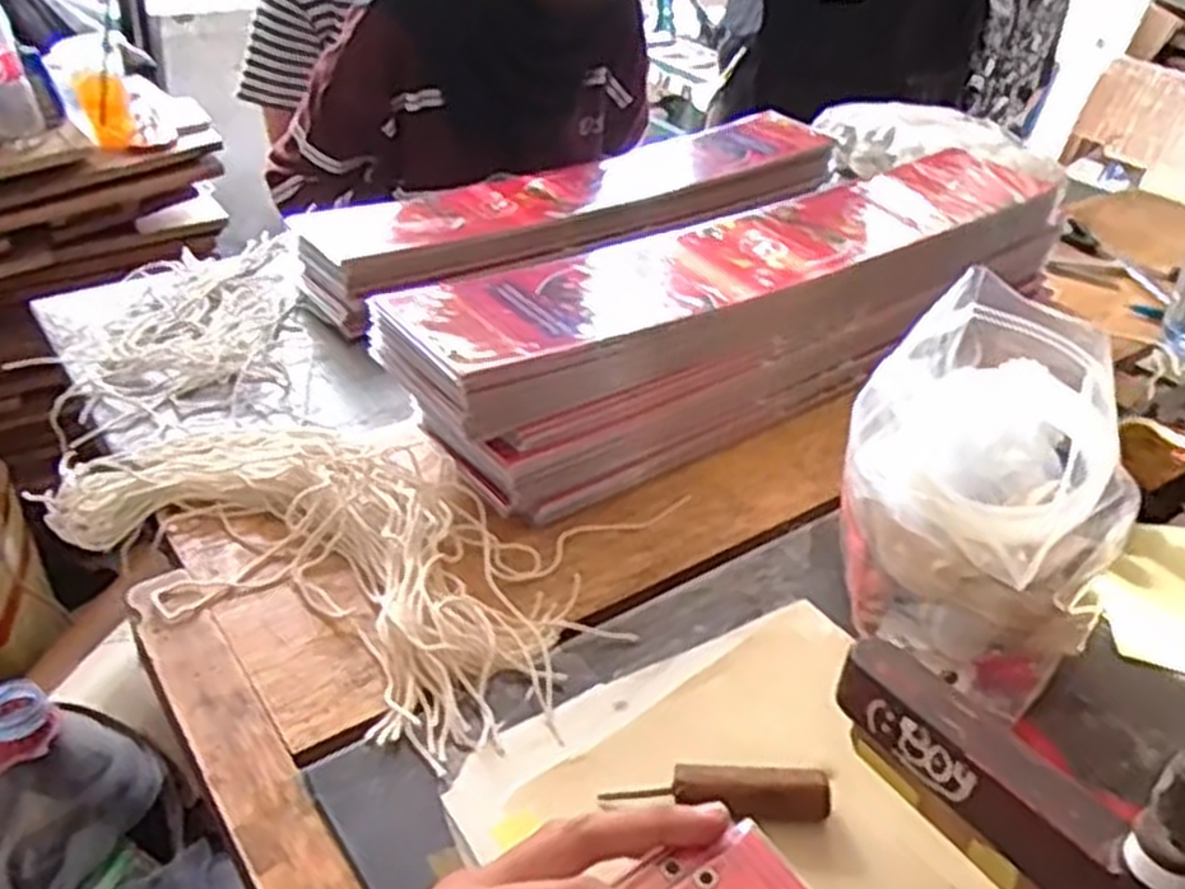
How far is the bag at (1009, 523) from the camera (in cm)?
50.4
